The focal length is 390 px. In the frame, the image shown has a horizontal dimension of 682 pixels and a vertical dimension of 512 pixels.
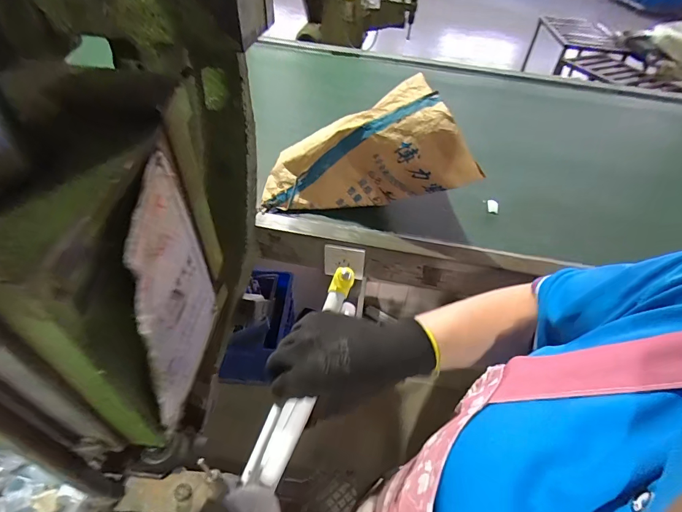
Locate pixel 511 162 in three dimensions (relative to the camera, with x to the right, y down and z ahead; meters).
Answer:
(0.578, -0.317, 1.300)

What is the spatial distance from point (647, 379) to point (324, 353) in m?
0.21

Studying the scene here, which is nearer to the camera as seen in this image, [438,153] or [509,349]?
[509,349]

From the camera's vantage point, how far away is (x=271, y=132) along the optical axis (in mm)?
1298

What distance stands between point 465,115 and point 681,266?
1.43 metres

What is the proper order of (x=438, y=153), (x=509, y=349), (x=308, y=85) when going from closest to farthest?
1. (x=509, y=349)
2. (x=438, y=153)
3. (x=308, y=85)

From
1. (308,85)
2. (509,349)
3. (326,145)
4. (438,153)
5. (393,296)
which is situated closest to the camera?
(509,349)

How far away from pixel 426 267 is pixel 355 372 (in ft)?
1.75

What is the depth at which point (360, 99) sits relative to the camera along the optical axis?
1.32 metres

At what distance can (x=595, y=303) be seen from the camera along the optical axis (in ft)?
0.96

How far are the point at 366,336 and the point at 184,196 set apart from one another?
0.21 metres

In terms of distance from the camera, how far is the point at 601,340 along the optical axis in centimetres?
24.1

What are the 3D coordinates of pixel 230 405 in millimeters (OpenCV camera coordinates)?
(-427, 578, 1488)

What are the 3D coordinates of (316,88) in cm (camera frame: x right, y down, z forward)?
(-8.3, -56.4, 131.3)

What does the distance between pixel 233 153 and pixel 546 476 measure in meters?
0.24

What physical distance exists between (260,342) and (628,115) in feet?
5.01

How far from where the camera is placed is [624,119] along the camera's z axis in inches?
53.16

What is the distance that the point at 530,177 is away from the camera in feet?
4.38

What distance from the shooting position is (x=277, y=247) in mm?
876

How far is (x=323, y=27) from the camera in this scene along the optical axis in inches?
96.35

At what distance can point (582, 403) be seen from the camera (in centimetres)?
19.7

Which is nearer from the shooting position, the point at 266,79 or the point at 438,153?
the point at 438,153
